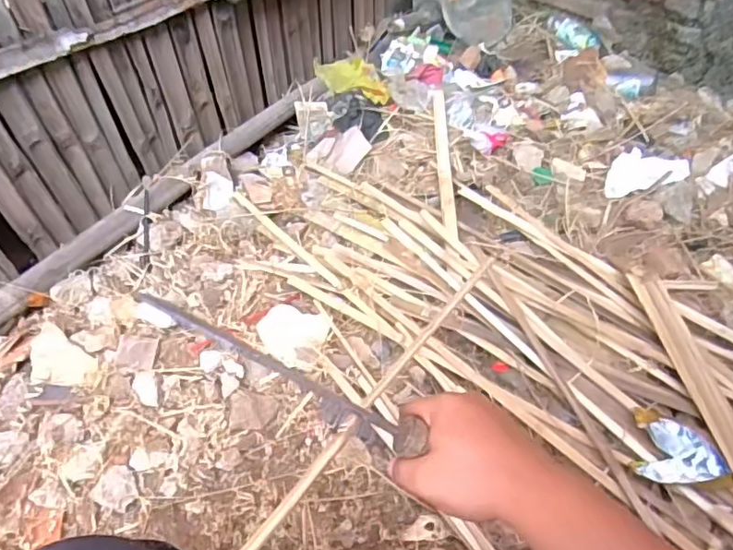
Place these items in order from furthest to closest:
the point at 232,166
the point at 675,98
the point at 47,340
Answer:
the point at 675,98, the point at 232,166, the point at 47,340

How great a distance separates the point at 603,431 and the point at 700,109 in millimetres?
881

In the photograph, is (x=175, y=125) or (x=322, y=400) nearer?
(x=322, y=400)

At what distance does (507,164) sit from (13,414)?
0.926 metres

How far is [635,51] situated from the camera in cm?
137.2

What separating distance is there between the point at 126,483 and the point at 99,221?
442 millimetres

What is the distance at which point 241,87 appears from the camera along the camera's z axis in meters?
1.143

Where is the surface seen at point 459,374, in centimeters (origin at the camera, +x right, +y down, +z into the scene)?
(13.7, 14.6, 84.4)

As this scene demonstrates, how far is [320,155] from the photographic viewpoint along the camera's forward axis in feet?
3.791

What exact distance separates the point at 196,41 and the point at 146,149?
209 millimetres

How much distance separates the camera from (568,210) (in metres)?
1.033

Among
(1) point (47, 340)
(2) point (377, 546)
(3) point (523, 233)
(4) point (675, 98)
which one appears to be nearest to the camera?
(2) point (377, 546)

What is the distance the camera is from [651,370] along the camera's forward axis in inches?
32.73

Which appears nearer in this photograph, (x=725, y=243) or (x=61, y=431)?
(x=61, y=431)

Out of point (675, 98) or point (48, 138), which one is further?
point (675, 98)

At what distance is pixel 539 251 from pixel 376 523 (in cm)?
52.5

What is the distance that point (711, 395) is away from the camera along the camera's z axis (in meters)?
0.777

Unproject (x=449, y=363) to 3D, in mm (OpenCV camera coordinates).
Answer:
(123, 130, 845)

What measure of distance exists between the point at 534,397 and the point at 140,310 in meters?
0.615

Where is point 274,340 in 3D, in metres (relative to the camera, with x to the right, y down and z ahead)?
(-0.143, 0.103, 0.897)

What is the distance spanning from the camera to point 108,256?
0.952 metres

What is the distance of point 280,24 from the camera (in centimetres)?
115.1

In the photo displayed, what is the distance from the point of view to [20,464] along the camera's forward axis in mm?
759
